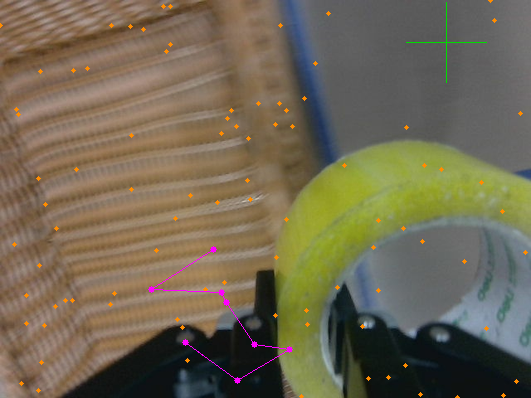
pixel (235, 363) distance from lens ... 9 cm
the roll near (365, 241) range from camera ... 12 cm
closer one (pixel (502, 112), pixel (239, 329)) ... pixel (239, 329)
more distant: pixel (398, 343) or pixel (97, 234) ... pixel (97, 234)
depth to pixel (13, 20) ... 26 cm
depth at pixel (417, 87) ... 27 cm
